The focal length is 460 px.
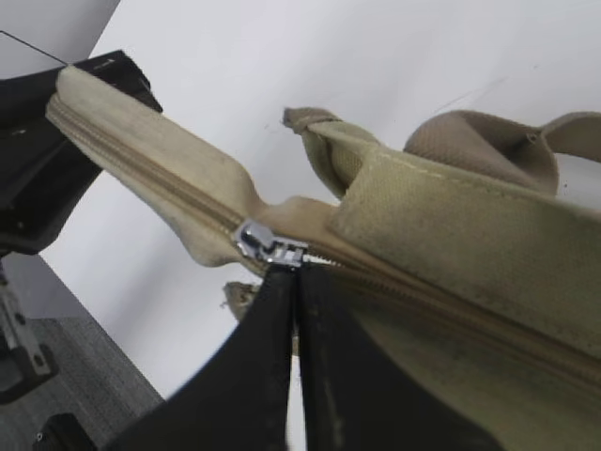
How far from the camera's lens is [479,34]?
1.121ft

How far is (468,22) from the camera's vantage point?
0.347m

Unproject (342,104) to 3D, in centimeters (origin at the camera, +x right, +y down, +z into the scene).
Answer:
(3.2, -8.5, 37.8)

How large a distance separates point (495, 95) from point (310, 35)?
0.543ft

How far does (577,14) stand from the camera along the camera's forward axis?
31.7cm

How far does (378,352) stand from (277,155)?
325 mm

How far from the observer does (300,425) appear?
35.7 cm

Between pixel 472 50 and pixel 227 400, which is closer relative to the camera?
pixel 227 400

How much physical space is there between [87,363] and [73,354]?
66 mm

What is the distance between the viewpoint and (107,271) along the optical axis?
0.455 metres

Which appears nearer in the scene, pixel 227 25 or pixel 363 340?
pixel 363 340

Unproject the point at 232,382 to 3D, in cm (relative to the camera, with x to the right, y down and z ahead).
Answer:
(-1.1, 2.7, 7.0)

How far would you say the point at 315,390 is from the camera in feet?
0.228

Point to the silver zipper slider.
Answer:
[267, 246]

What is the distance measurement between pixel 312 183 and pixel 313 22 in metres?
0.145

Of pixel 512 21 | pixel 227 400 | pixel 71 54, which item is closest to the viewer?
pixel 227 400

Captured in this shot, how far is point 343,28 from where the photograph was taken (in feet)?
1.282

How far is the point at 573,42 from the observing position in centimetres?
31.5
